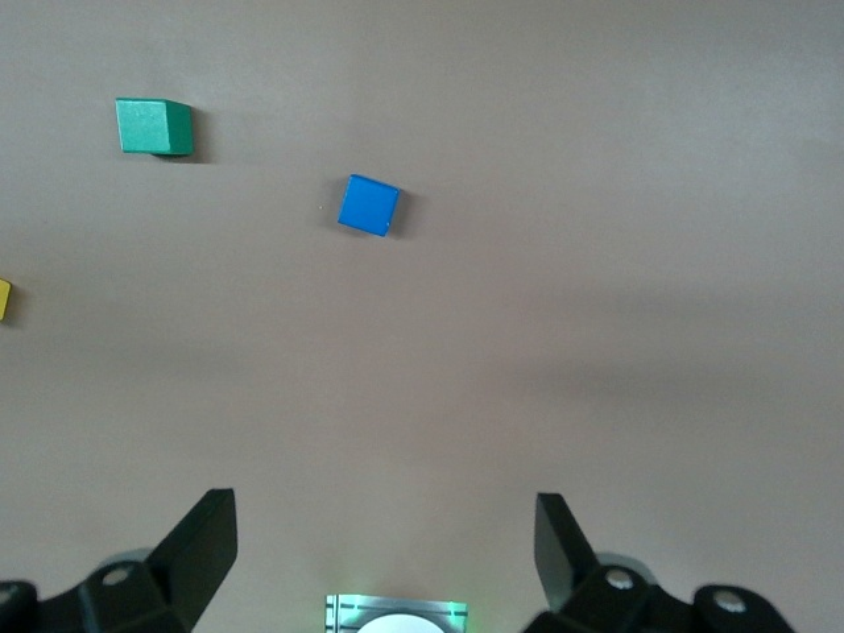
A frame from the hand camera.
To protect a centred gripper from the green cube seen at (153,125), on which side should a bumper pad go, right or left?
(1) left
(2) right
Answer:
(1)
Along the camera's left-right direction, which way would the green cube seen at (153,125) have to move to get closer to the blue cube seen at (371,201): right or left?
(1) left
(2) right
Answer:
(2)
